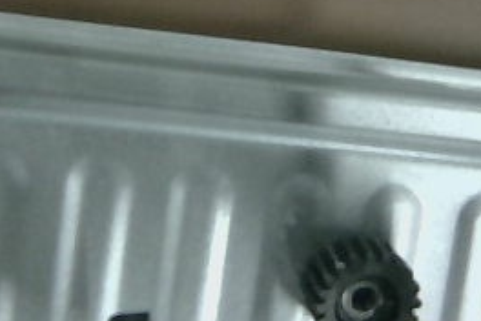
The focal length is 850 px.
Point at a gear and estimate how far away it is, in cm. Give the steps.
Location: (361, 292)
Endpoints: (316, 318), (410, 271)
Size in pixels = sqrt((410 - 316)^2 + (318 - 271)^2) = 105 px
Physical size ≈ 2.0 cm
Depth = focal length * physical size / size in pixels = 850 * 2.0 / 105 = 16.2 cm
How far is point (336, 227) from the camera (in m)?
0.17
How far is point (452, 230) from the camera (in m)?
0.18
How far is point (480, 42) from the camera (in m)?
0.18
